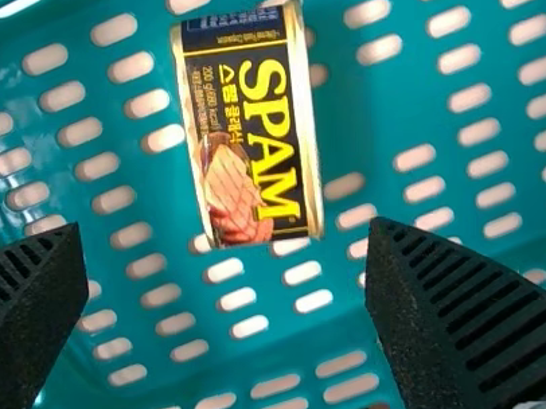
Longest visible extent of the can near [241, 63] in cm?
Roughly 9.0 centimeters.

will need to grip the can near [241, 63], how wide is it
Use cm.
Roughly 4.9 centimeters.

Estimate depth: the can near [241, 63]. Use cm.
Roughly 19.7 centimeters.

